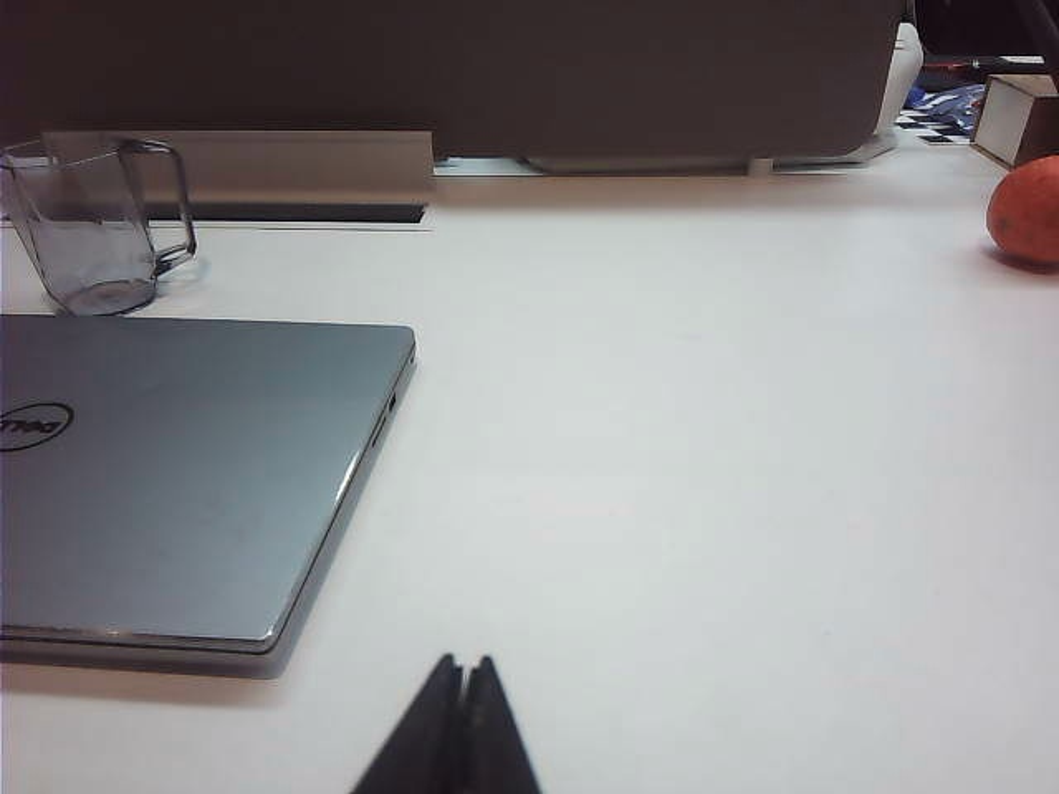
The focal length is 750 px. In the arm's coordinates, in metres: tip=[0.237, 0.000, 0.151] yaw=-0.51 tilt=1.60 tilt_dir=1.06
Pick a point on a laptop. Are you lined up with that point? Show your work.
Laptop: at (186, 462)
Where the gripper would land, going straight down: below the picture
Offset right in the picture ≈ -0.152 m
Offset up in the picture ≈ 0.210 m
Picture right, in the arm's axes = (cos(yaw), sin(yaw)) = (cos(-0.51), sin(-0.51)) = (0.873, -0.488)
Picture up, in the arm's axes = (-sin(yaw), cos(yaw)) = (0.488, 0.873)
Move = offset right × picture right + offset up × picture up = -0.152 × (0.873, -0.488) + 0.210 × (0.488, 0.873) = (-0.030, 0.258) m
Goal = tip + move = (0.237, 0.000) + (-0.030, 0.258) = (0.207, 0.258) m
Length of the move = √((-0.030)² + 0.258²) = 0.260 m
Lined up (within 0.02 m)? 0.260 ≥ 0.02, so no
